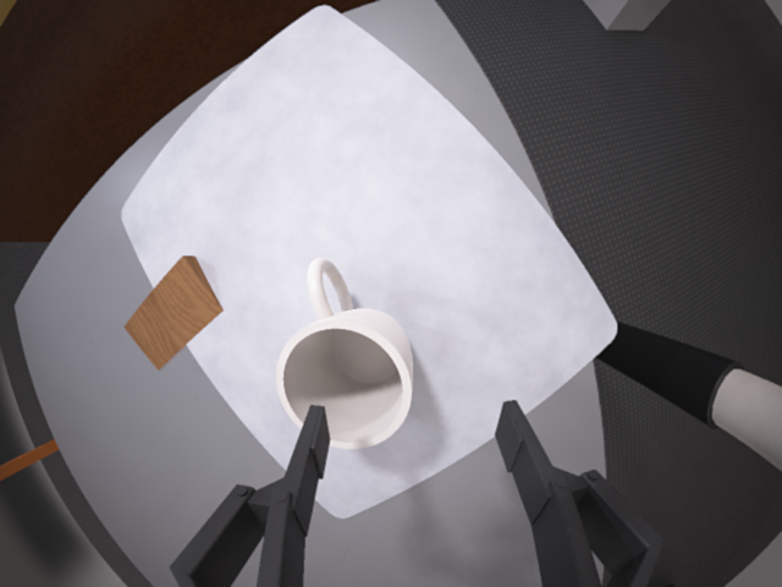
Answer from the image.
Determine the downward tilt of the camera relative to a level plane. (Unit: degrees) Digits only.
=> 82
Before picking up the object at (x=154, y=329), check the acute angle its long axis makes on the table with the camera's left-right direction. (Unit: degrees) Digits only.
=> 34
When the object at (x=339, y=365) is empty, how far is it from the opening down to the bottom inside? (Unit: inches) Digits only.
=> 3.6
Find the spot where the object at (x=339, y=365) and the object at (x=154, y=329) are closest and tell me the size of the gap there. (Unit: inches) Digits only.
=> 4.5
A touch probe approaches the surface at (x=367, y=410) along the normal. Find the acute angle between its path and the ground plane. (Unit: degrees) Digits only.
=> 3
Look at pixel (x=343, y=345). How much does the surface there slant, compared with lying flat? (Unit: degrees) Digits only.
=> 0
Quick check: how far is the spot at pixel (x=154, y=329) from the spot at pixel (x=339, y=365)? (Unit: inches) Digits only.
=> 8.9
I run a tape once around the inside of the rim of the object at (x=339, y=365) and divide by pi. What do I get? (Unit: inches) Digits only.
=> 2.9
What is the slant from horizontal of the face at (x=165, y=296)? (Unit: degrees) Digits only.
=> 17
